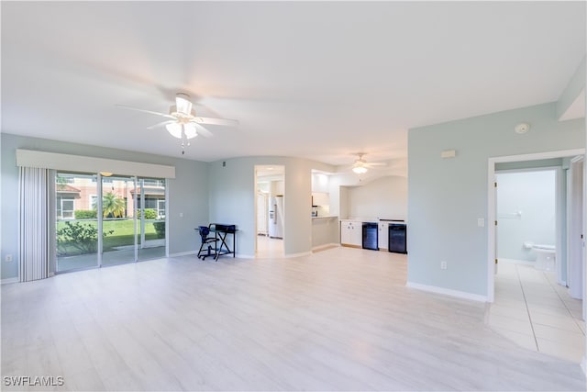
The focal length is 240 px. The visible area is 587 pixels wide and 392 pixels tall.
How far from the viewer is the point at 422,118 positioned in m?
3.61

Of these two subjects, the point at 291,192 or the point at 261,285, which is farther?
the point at 291,192

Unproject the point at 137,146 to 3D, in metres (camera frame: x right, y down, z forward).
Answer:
(-3.44, -1.09, 5.38)

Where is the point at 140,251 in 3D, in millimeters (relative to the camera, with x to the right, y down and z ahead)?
(-3891, 1402, 6227)

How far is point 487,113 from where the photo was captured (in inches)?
134

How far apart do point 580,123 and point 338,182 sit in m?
5.74

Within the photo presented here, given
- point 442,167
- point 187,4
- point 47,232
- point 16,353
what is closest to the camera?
point 187,4

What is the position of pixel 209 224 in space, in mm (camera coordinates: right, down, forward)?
(-2468, 836, 7188)

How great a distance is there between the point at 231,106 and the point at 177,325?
2701mm

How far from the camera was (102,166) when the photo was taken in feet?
17.5

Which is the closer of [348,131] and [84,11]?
[84,11]

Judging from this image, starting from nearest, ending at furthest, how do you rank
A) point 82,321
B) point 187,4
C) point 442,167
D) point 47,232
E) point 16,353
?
point 187,4, point 16,353, point 82,321, point 442,167, point 47,232

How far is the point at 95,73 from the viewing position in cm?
232

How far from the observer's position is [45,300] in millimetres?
3527

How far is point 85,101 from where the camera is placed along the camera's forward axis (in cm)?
295

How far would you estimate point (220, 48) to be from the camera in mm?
1947

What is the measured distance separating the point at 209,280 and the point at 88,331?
6.42 ft

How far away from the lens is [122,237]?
587cm

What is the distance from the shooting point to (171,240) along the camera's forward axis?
257 inches

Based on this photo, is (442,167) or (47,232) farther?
(47,232)

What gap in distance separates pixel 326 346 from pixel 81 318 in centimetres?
297

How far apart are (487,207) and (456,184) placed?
0.50m

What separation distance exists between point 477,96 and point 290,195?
4382mm
